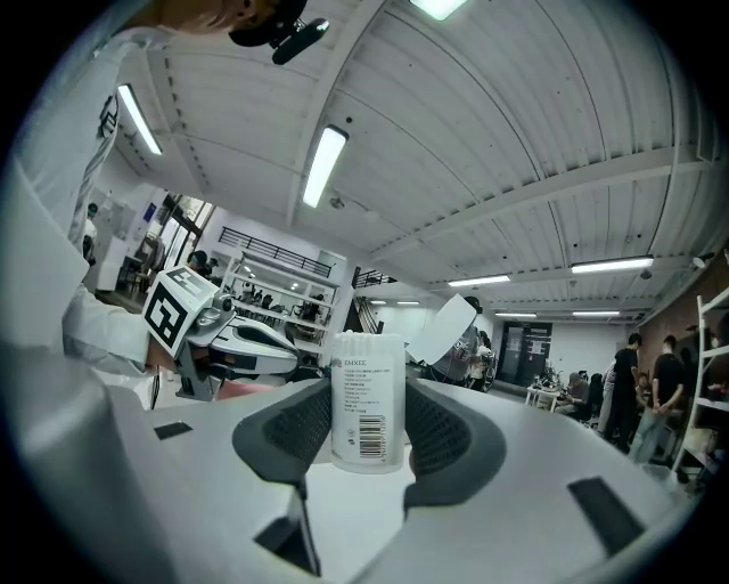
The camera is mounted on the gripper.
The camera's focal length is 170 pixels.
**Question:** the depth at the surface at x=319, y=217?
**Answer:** About 318.5 centimeters from the camera.

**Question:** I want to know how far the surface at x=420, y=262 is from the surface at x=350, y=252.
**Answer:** 170.0 centimeters

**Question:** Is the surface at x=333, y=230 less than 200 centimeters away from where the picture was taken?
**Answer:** No.

